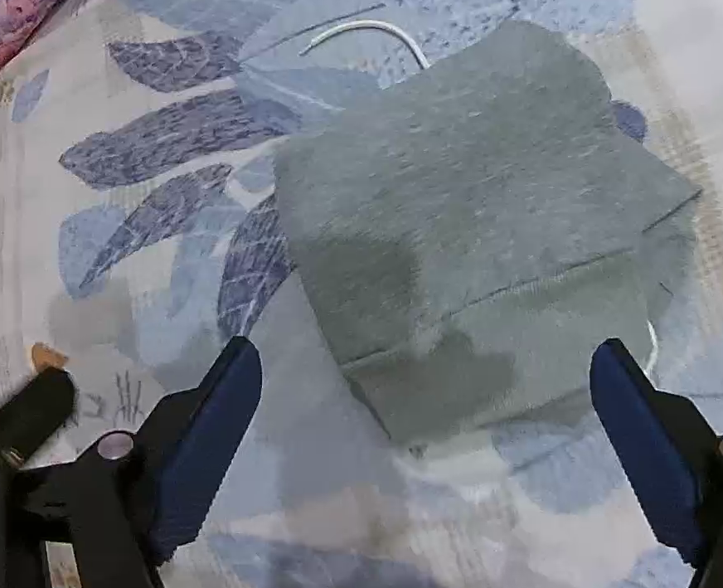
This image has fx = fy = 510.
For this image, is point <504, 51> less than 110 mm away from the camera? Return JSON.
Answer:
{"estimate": false}
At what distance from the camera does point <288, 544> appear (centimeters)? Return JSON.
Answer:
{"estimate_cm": 37.5}
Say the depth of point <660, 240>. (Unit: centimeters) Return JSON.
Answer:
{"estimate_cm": 28.0}
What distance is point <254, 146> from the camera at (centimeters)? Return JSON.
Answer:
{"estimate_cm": 41.2}
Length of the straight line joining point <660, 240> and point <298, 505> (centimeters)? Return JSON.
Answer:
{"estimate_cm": 32.3}
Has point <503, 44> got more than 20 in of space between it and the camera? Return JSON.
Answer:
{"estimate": false}
